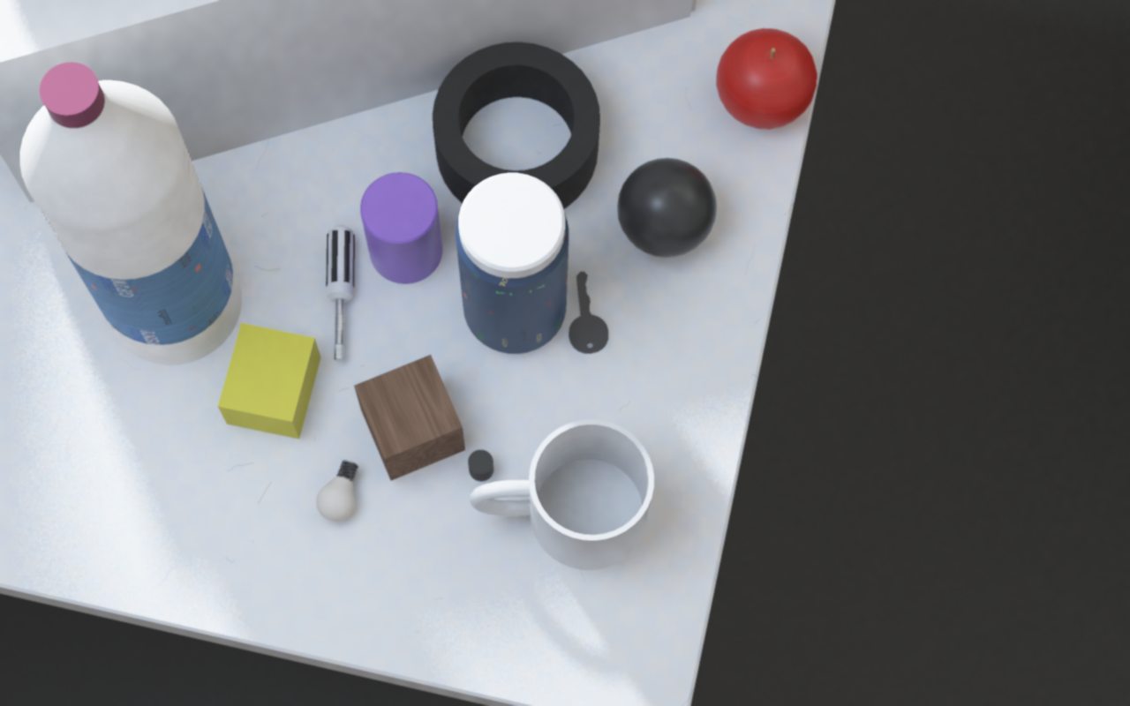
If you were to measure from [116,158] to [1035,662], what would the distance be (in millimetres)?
1195

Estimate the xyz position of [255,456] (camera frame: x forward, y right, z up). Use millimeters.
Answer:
(1271, -198, -66)

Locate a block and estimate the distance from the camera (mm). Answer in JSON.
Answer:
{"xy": [269, 380], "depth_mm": 1247}

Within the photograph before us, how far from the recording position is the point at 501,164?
1.340 meters

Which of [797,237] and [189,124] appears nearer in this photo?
[189,124]

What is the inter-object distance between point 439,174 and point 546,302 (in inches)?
6.52

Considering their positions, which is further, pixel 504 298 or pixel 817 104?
pixel 817 104

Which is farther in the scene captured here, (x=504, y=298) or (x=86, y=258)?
(x=504, y=298)

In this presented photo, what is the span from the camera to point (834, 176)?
2097 mm

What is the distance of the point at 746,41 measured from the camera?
51.54 inches

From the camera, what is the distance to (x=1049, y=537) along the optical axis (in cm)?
197.2

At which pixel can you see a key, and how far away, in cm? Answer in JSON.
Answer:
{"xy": [587, 323], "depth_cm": 130.0}

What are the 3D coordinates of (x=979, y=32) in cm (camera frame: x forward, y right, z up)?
(215.5, 44.9, 34.8)

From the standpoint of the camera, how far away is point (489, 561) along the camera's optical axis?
125.1cm

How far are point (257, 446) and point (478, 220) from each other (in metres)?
0.228

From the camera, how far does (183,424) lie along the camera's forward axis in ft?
4.191

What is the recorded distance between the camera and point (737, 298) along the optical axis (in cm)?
131.0

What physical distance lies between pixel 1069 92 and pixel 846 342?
1.254 feet

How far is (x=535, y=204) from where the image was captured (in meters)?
1.169
